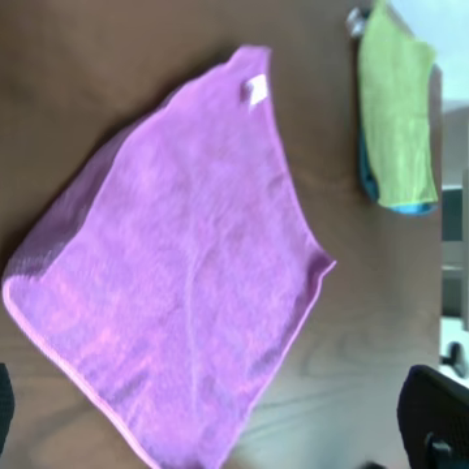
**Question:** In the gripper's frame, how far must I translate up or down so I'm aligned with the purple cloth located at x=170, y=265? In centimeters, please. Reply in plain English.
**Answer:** You'd move 10 cm down.

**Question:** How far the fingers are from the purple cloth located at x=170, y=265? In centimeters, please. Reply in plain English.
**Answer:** About 25 cm straight-line.

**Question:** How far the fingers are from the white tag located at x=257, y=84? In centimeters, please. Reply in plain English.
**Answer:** About 38 cm straight-line.

